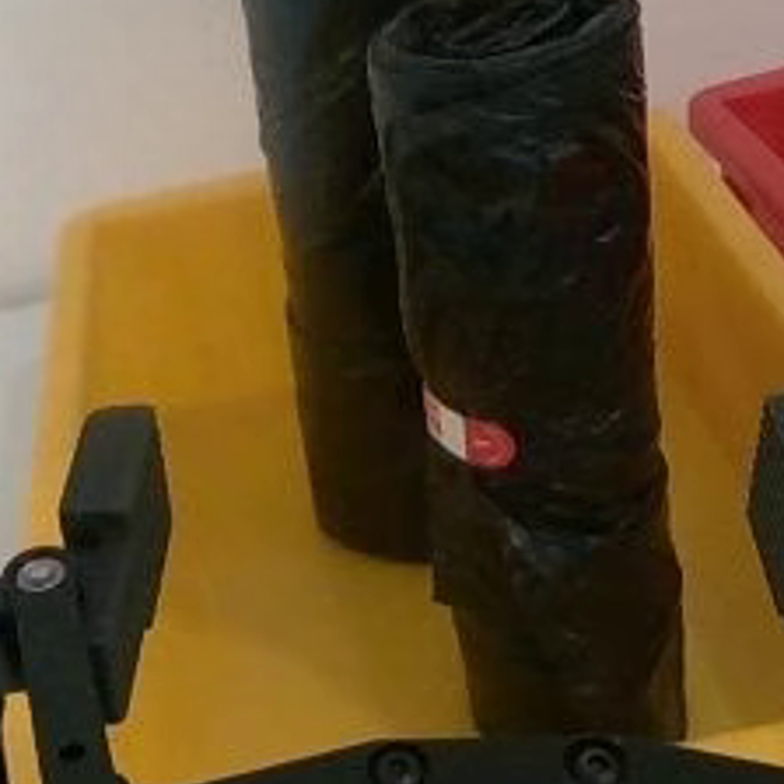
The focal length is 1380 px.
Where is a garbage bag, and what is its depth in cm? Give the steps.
Position in the image: (526, 365)
Edges: (413, 370), (654, 353)
Span in the image = sqrt((654 - 413)^2 + (370 - 353)^2) = 242 px
Physical span ≈ 4.5 cm
Distance = focal length * physical span / span in the image = 1380 * 4.5 / 242 = 25.7 cm
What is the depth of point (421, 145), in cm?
22.8
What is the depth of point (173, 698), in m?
0.346
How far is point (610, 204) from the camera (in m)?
0.234
